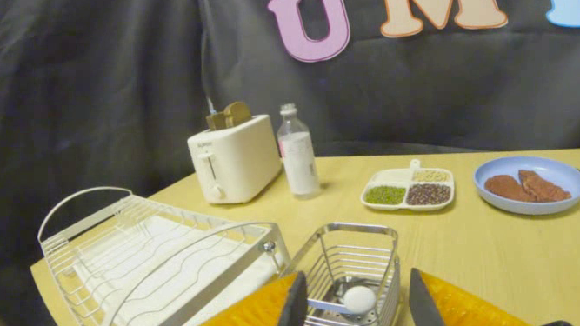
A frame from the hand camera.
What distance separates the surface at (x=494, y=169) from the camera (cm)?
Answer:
Around 41.1 cm
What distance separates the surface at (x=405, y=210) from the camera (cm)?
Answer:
Around 40.4 cm
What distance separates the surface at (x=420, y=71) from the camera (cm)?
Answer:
Around 64.7 cm
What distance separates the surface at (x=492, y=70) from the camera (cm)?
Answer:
Around 53.1 cm
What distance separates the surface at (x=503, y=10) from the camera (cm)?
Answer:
Around 44.9 cm
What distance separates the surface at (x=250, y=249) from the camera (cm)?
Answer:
Around 25.9 cm
